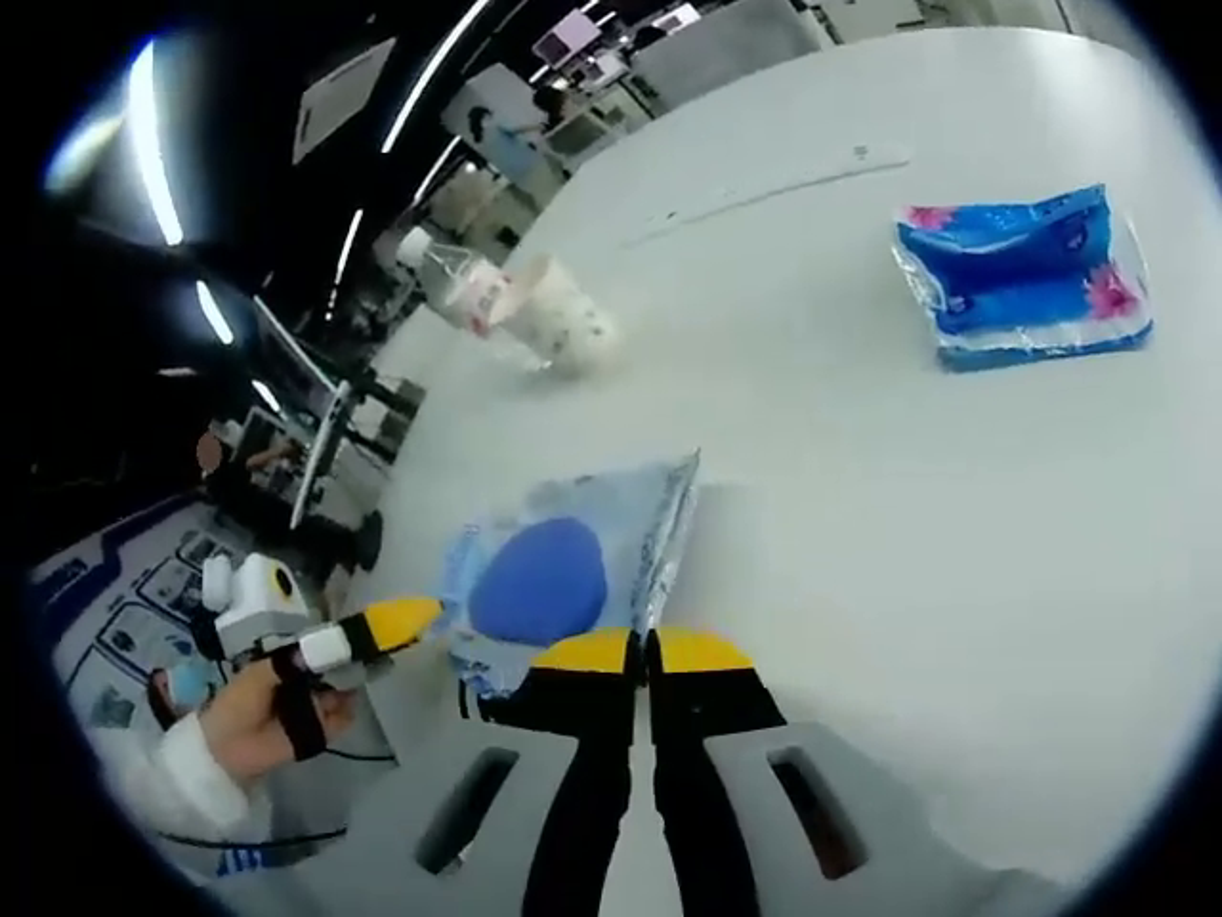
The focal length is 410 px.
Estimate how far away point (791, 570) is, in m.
0.14
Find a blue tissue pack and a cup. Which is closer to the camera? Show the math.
Blue tissue pack: at (575, 562), depth ≈ 18.4 cm
Cup: at (548, 314), depth ≈ 26.5 cm
Depths: 18.4 < 26.5
Answer: blue tissue pack
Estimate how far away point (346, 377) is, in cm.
62.0
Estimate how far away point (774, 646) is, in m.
0.13
